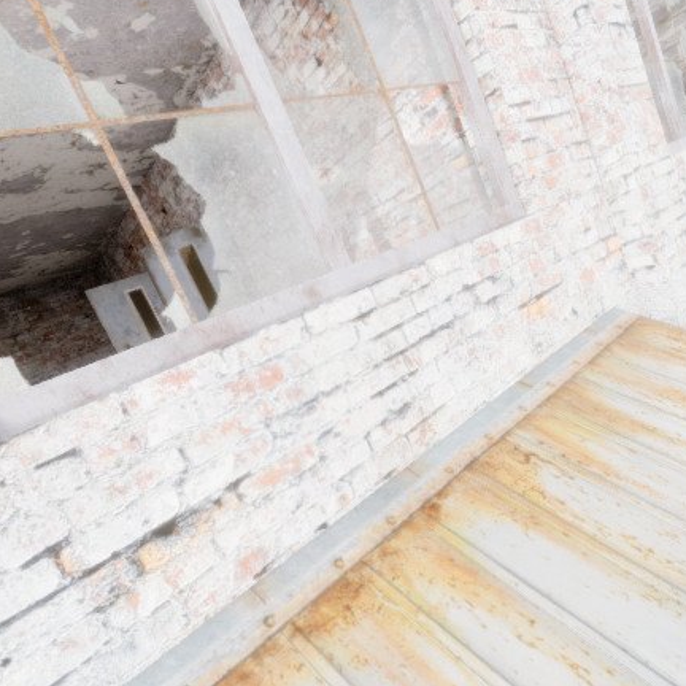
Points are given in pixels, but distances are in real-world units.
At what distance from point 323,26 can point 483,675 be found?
4212 mm

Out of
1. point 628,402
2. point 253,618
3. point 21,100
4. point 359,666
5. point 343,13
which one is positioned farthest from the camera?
point 21,100

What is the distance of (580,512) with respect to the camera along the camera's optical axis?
64.8 inches

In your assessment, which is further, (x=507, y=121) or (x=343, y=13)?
(x=343, y=13)

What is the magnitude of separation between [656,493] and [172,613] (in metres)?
1.64

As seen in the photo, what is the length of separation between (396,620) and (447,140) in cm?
304

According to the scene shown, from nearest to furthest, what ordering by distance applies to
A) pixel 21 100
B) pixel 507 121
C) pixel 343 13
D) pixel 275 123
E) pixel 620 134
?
pixel 275 123 → pixel 507 121 → pixel 620 134 → pixel 343 13 → pixel 21 100

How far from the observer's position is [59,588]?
1299mm

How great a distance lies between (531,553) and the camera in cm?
152

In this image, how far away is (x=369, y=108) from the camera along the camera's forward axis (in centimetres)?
391

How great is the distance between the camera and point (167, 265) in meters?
6.52

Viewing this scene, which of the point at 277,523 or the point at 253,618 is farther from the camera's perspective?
the point at 277,523

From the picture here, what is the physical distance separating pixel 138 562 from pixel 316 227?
1.29 m

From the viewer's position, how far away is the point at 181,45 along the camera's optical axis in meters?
4.80

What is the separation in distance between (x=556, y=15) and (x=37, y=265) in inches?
356

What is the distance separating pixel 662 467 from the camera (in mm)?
1785

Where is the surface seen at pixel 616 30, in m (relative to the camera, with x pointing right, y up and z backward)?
(1.65, 1.86, -3.03)

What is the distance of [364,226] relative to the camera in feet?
14.5

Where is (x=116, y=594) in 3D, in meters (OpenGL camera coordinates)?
(-0.58, -0.66, -1.36)

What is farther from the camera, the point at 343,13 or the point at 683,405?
the point at 343,13

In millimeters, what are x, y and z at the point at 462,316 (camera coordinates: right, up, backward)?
(539, 109, -2216)

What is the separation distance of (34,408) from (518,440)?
1.64 m

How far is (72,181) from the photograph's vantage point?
262 inches
